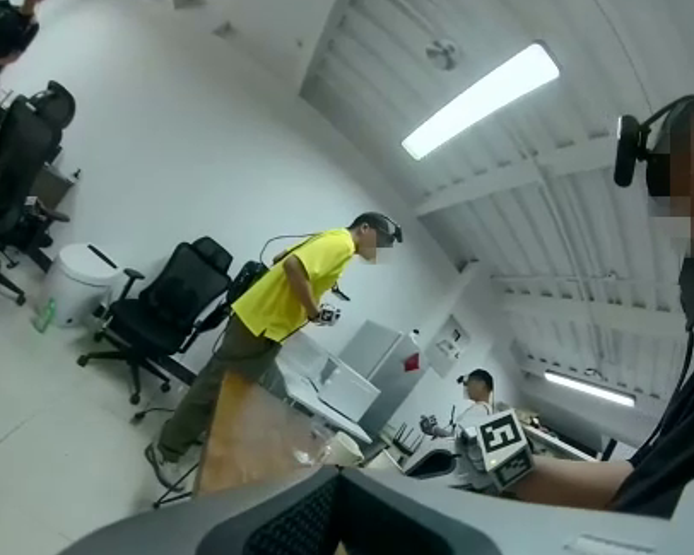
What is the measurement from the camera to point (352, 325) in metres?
2.44

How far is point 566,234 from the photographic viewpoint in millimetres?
1589

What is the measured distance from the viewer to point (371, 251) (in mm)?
1393

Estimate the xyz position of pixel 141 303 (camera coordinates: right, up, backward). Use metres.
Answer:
(-1.494, -0.121, -1.571)

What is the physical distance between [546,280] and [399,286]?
1.57 meters

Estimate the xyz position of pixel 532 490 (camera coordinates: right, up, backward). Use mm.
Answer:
(266, -279, -233)

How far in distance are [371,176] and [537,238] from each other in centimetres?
167.8

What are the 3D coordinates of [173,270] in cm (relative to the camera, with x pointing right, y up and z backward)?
(-128.8, 9.8, -172.7)

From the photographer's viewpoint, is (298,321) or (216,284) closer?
(298,321)

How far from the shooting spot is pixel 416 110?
199.7cm

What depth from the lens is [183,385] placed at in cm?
177.7

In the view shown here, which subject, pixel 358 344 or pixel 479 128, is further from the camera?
pixel 358 344

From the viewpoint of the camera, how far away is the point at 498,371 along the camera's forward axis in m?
3.21

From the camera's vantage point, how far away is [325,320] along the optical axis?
1248 mm

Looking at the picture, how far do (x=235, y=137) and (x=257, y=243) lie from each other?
1000 millimetres

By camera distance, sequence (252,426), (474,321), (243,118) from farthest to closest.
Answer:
(474,321) > (243,118) > (252,426)

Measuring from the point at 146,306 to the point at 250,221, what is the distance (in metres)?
1.08

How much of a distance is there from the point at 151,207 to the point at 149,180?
247mm

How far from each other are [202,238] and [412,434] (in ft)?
8.41

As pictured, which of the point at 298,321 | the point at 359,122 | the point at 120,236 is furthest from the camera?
the point at 359,122

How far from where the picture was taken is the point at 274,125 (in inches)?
89.90

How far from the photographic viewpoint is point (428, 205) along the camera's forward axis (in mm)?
2635

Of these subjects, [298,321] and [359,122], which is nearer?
[298,321]
